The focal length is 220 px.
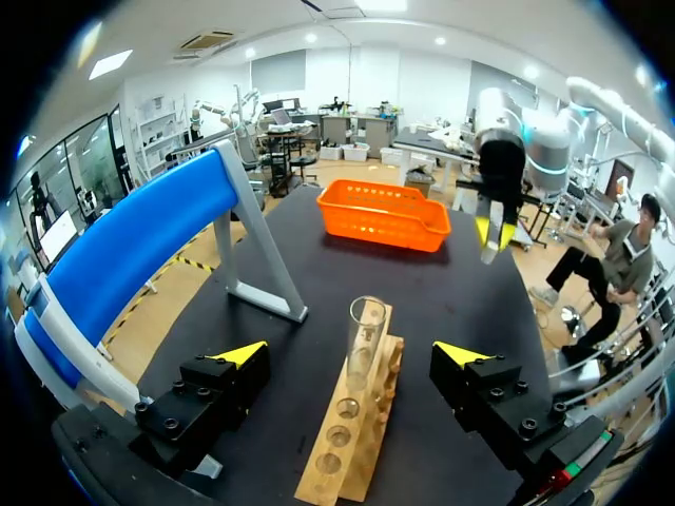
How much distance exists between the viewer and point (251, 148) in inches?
91.21

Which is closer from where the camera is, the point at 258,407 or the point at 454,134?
the point at 258,407

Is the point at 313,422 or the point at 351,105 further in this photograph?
the point at 351,105

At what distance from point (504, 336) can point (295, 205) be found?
2.023 ft

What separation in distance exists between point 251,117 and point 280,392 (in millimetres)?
3238

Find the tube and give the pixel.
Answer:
(364, 337)

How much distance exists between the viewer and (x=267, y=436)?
0.208m

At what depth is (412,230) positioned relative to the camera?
17.73 inches

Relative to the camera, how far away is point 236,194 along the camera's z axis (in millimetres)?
215

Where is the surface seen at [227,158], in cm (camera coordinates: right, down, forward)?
(-12.7, -11.1, 19.1)

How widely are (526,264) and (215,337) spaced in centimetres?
236.6

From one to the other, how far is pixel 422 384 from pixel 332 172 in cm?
313.1

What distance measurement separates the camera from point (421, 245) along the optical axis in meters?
0.476

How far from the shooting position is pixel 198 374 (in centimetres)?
5.8

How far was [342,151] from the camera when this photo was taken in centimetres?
338.5

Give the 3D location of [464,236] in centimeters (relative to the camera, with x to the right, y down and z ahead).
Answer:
(31.2, -7.4, 54.4)

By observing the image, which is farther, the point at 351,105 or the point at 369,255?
the point at 351,105

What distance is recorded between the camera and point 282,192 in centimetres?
242.5
